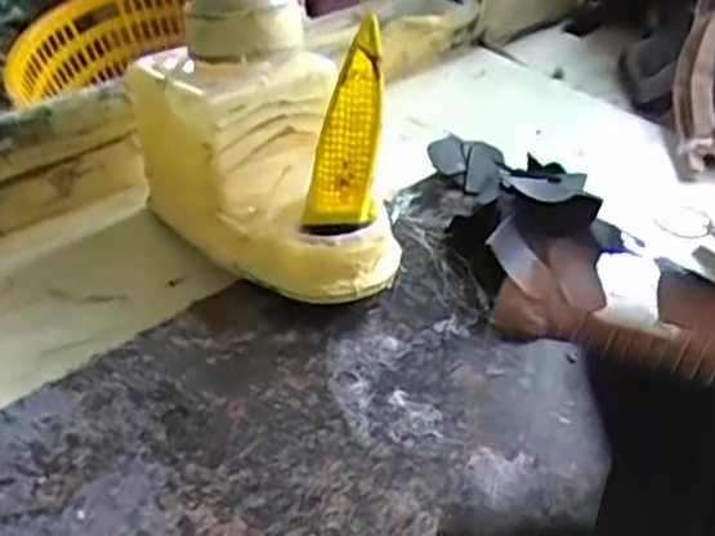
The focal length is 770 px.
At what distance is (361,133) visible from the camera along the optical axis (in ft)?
1.40

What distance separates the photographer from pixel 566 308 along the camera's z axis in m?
0.43

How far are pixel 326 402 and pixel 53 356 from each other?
16.3 cm

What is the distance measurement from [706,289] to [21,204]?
447mm

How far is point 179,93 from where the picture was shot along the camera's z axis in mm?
441

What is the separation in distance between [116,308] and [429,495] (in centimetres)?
22.8

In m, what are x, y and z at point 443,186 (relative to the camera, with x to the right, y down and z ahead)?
(0.060, -0.057, 0.531)

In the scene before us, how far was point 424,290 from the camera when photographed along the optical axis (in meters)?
0.46

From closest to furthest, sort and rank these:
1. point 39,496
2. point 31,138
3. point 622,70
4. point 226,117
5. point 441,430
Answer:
point 39,496
point 441,430
point 226,117
point 31,138
point 622,70

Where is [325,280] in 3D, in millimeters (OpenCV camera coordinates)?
(-18, 7, 427)

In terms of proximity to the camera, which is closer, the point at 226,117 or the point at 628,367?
the point at 628,367

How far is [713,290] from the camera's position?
472 mm

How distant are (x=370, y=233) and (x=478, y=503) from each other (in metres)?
0.15

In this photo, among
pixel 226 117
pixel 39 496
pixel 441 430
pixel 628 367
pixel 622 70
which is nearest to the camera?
pixel 628 367

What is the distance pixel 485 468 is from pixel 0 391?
0.26m

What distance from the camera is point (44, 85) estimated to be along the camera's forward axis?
51.26 inches

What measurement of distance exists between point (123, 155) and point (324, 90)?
176 millimetres

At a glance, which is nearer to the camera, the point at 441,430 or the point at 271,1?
the point at 441,430

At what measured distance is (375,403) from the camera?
1.290 feet

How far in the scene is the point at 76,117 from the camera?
0.52 m

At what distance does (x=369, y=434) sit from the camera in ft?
1.25

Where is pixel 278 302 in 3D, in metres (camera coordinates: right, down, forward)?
(-0.046, 0.020, 0.451)

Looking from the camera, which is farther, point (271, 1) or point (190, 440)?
point (271, 1)
